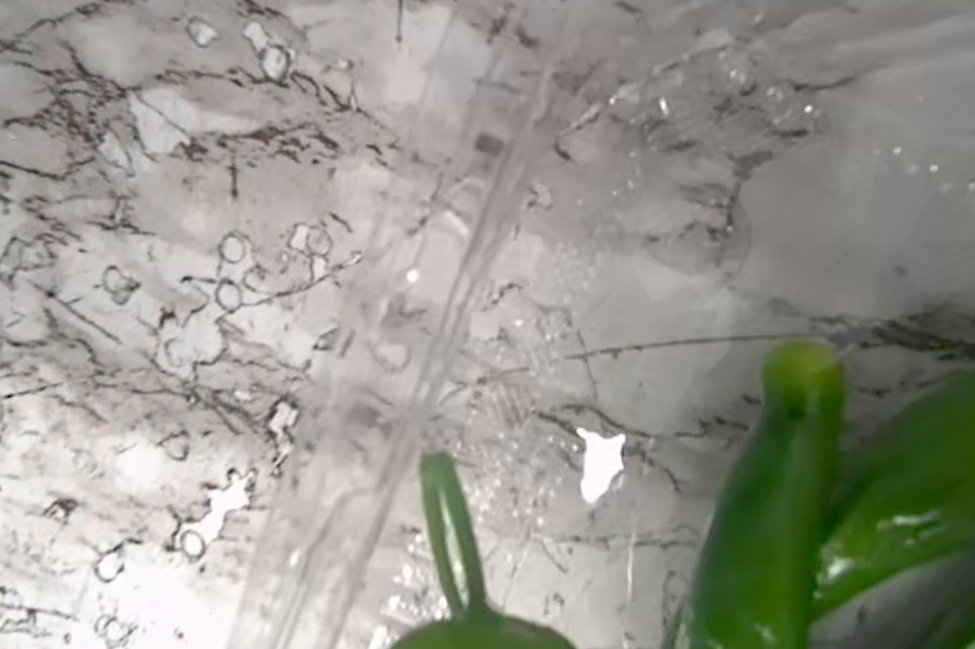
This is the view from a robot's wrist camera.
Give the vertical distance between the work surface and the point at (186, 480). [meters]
0.000 m
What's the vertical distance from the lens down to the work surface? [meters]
0.163 m
